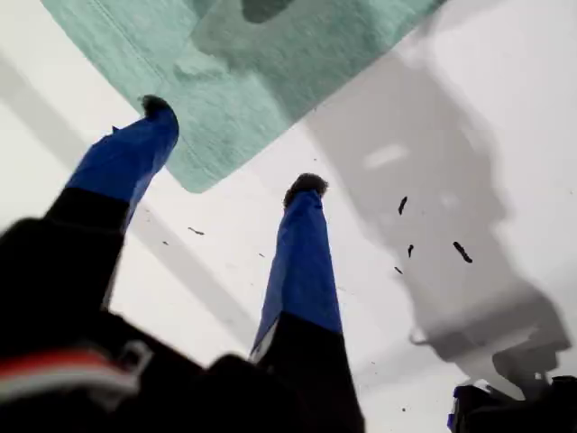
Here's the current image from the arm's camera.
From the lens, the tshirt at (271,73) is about 7 inches away.
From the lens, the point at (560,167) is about 7 inches away.
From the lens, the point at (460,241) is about 8 inches away.
